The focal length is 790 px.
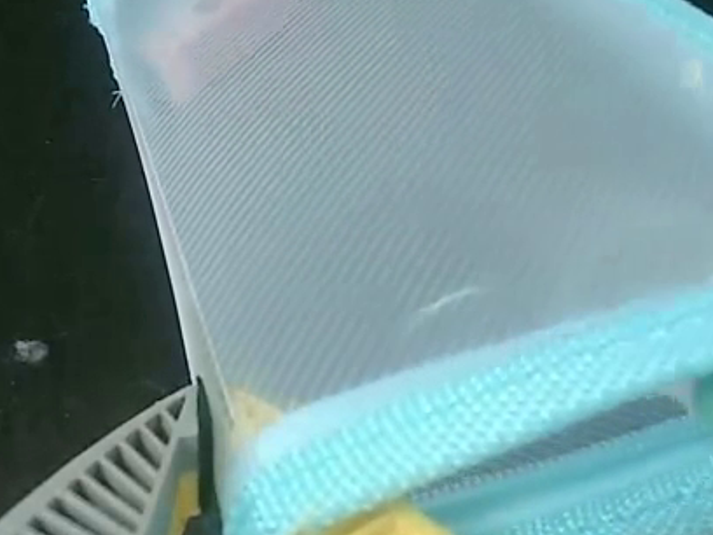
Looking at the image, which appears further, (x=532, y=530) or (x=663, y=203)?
(x=663, y=203)

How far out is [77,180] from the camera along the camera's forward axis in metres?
0.301

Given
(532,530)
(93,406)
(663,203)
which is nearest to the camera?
(532,530)

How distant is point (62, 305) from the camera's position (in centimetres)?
29.7

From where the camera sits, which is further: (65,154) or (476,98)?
(65,154)

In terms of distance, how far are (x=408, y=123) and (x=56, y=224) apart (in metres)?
0.159

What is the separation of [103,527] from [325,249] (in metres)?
0.095

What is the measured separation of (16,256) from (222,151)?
0.136 m

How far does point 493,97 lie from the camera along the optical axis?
0.213 m

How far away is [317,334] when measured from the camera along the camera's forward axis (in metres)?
0.162

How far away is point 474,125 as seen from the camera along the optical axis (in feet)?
0.677

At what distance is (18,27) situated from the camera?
310 millimetres

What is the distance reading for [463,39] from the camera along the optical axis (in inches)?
9.09

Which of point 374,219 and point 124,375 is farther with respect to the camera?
point 124,375

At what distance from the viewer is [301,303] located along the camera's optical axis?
0.169 m

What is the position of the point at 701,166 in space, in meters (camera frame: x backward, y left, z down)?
(-0.186, -0.078, -0.023)

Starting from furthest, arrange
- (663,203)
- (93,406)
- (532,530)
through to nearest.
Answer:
(93,406) → (663,203) → (532,530)

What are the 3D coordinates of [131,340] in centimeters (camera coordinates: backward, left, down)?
(-29.3, 8.5, 2.7)

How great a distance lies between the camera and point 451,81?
21.9 cm

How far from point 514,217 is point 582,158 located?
2.6 cm

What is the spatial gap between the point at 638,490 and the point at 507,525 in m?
0.021

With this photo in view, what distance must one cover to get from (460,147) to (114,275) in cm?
15.5

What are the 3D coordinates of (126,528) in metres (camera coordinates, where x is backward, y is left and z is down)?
(-0.096, 0.029, 0.033)
